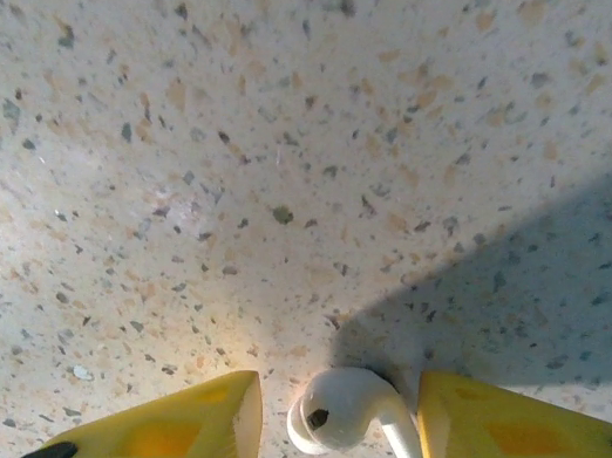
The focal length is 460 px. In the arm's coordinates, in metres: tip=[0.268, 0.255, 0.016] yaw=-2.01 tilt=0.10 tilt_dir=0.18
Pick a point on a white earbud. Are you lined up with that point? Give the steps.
White earbud: pixel (328, 418)
Where the gripper would land: (339, 394)
Error right in the picture ≈ -0.002 m
Error up in the picture ≈ -0.001 m
Picture right, in the arm's axes = (cos(yaw), sin(yaw)) = (cos(-2.01), sin(-2.01)) = (-0.425, -0.905)
Picture up, in the arm's axes = (-sin(yaw), cos(yaw)) = (0.905, -0.425)
Move = error right × picture right + error up × picture up = -0.002 × (-0.425, -0.905) + (-0.001) × (0.905, -0.425) = (0.000, 0.002) m
Target = tip + move = (0.268, 0.255) + (0.000, 0.002) = (0.268, 0.257) m
Distance to move = √(0.000² + 0.002²) = 0.002 m
Lined up (within 0.02 m)? 0.002 < 0.02, so yes
